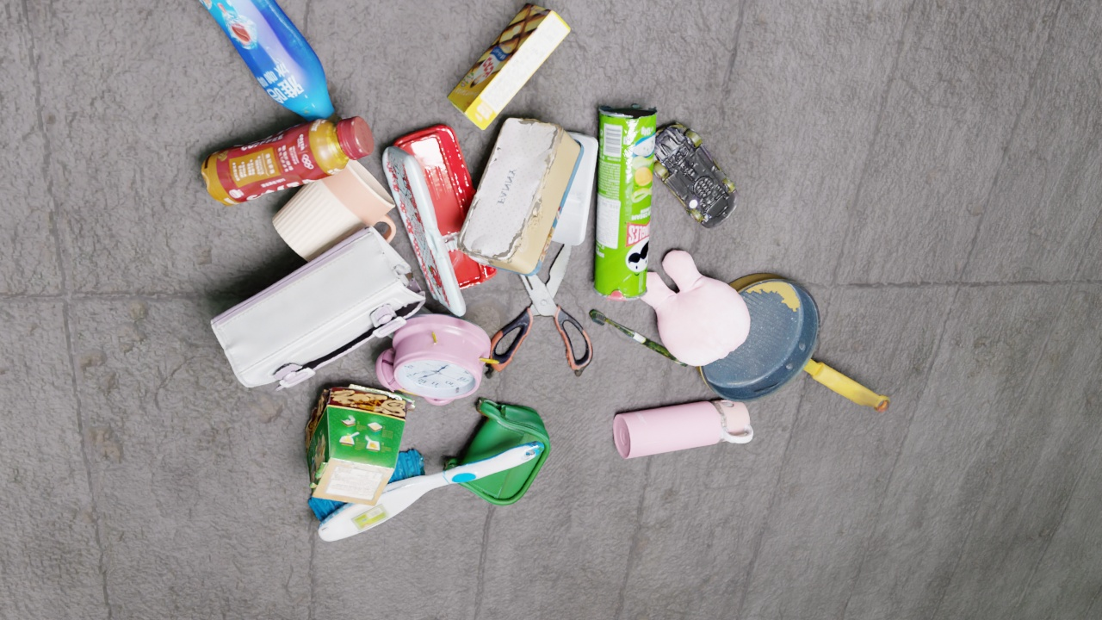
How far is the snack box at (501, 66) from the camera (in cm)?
85.2
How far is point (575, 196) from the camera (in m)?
0.950
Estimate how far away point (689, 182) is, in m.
0.987
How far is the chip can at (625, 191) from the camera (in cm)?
97.6
